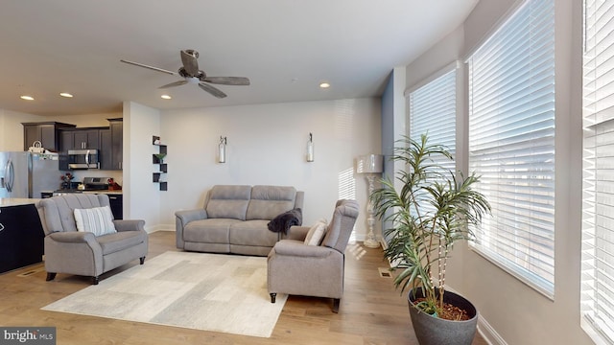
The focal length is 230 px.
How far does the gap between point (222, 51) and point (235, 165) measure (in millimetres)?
2593

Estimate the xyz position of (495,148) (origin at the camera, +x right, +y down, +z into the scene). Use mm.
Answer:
(1471, -191, 1804)

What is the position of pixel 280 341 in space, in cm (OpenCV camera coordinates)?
(-20, 130, 178)

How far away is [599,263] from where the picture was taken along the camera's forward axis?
1068 millimetres

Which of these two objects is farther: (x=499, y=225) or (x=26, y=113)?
(x=26, y=113)

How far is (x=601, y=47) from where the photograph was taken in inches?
41.0

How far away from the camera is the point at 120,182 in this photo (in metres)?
5.25

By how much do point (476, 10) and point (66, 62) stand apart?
4.63 meters

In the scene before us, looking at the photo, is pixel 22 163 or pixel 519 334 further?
pixel 22 163

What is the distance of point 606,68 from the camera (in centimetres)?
102

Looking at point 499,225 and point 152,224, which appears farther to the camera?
point 152,224

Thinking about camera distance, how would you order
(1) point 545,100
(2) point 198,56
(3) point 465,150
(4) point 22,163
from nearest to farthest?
(1) point 545,100, (3) point 465,150, (2) point 198,56, (4) point 22,163

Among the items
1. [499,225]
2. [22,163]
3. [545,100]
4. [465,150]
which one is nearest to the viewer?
[545,100]

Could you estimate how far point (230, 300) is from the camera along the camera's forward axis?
7.65 feet

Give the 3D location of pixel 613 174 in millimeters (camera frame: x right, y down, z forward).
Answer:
(1329, 10, 1002)

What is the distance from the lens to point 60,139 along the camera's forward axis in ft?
17.0

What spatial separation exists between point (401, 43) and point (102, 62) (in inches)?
145

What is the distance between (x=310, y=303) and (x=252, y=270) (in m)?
1.05

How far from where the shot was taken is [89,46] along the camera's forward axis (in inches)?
101

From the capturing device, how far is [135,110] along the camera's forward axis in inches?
182

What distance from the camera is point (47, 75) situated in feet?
10.8

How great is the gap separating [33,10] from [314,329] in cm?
362

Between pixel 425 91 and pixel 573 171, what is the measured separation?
1.91 m
